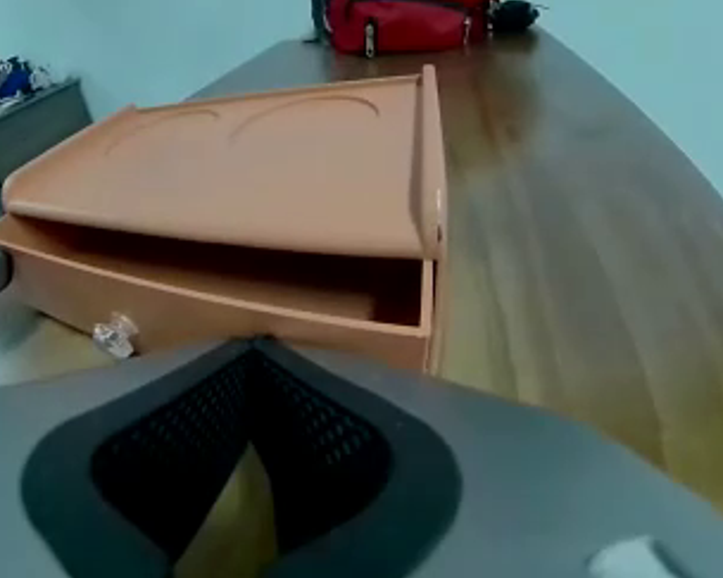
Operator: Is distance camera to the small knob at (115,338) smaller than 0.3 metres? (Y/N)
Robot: Y
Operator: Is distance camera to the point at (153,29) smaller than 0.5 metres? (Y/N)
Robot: N
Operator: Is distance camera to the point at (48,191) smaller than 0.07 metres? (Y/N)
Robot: N
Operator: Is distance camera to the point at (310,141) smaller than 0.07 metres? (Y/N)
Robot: N
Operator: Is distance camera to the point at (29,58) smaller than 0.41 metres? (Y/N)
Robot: N
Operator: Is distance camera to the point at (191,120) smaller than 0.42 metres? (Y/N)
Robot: Y
